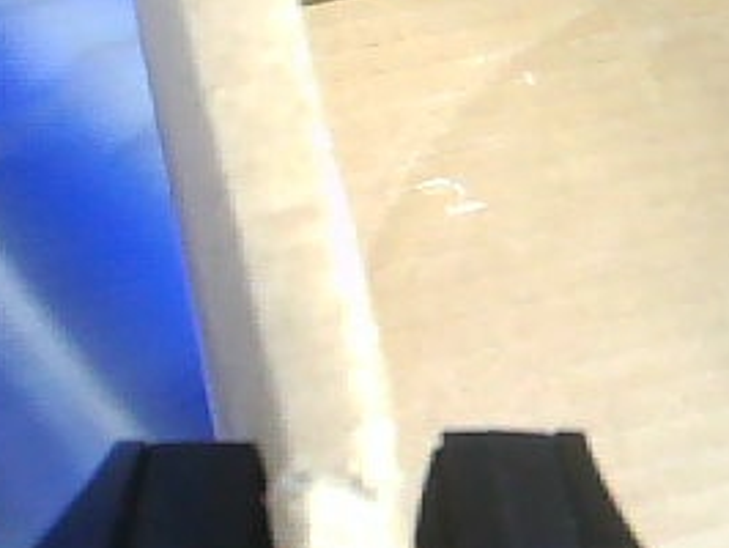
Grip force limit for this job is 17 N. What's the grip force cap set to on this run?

The grip force limit is 17 N.

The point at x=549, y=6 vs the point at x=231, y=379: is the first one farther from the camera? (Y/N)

Y

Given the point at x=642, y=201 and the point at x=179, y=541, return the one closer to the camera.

The point at x=179, y=541, it seems.

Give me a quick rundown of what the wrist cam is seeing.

Two dark gripper jaws show at the bottom edge, with a long pale tan strip running up from between them. A shiny blue surface is on the left and a light tan, faintly grained surface with a few white marks is on the right. The image is blurry and bright.

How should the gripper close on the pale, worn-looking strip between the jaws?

Gently, square across its sides.

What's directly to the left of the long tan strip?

A shiny blue surface is next to it on the left.

